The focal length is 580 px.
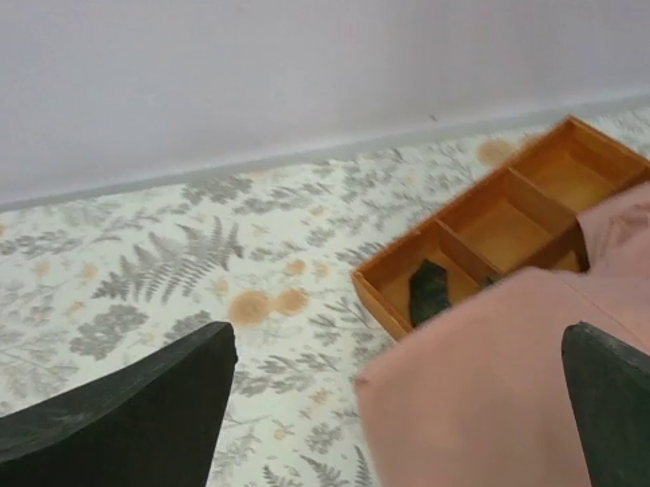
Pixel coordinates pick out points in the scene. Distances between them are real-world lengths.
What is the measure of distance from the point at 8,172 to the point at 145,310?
27.1 centimetres

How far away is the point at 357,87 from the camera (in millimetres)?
607

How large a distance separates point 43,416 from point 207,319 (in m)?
0.468

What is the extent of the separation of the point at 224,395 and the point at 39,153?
0.627 m

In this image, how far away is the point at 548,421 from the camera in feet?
0.795

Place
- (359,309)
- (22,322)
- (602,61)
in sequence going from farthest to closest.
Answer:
1. (22,322)
2. (602,61)
3. (359,309)

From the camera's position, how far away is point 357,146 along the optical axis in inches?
25.40

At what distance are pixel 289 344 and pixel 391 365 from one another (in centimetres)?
26.1

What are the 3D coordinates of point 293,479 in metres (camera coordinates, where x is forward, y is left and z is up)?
(0.437, 0.023, -0.178)

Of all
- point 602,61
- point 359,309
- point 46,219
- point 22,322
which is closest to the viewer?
point 359,309

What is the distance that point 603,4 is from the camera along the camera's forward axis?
521mm

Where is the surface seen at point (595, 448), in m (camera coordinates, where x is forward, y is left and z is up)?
(0.117, -0.058, -0.044)

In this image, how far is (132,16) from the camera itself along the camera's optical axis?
0.549 m

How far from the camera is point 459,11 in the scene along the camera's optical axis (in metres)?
0.533

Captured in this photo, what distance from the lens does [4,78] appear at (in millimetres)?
607

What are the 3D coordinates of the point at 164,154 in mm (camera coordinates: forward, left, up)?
(686, 177, 99)

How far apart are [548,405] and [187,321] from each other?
1.265ft

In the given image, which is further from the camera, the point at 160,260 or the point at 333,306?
the point at 160,260

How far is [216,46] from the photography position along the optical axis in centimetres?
57.2

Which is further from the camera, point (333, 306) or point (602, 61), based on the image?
point (602, 61)

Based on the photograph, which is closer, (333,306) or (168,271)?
(333,306)

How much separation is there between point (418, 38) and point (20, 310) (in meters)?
0.478

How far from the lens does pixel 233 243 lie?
1.976ft
